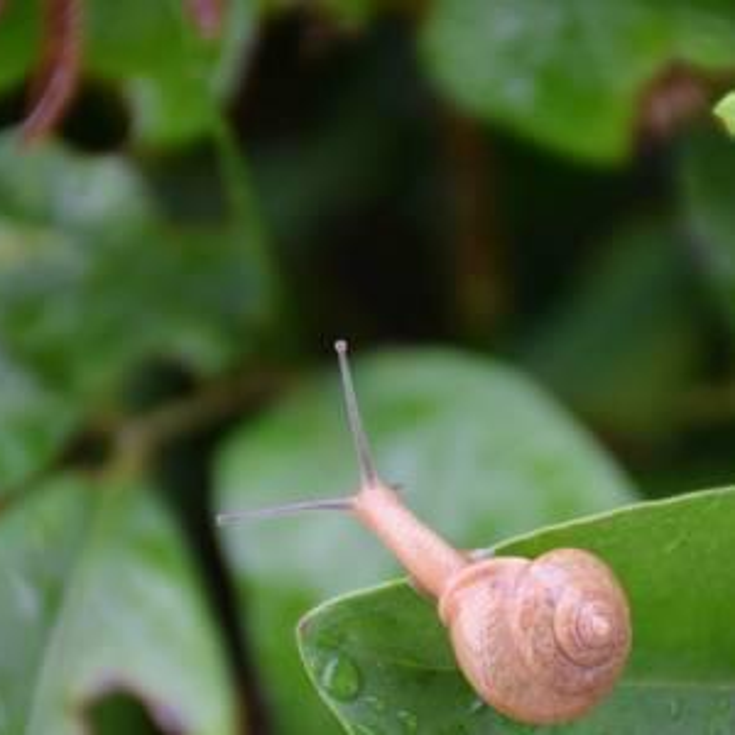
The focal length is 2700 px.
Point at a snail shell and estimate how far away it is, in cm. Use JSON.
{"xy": [540, 633], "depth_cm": 18.3}
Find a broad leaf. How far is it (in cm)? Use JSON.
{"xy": [94, 268], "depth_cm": 25.2}
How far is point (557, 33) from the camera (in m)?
0.238
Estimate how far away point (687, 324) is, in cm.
28.1
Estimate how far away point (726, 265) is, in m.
0.246
